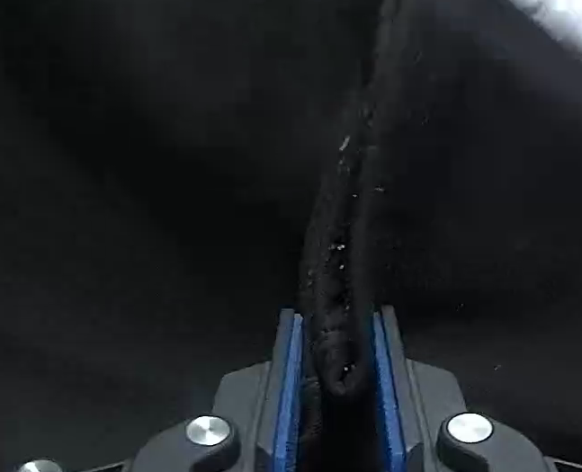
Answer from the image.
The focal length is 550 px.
Estimate depth: the point seen at (85, 146). Use cm. A rough figure will do.
12

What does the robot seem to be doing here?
It seems to be grasping or handling a piece of cloth by a fold.

Depth to point (407, 110), please. Use cm. A rough figure will do.
13

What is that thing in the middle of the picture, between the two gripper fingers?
a fold of fabric

Which of point (300, 22) or point (10, 279) is the shorter distance from the camera?
point (10, 279)

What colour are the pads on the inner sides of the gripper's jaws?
blue

Nearer to camera: point (402, 371), or point (366, 290)?
point (402, 371)

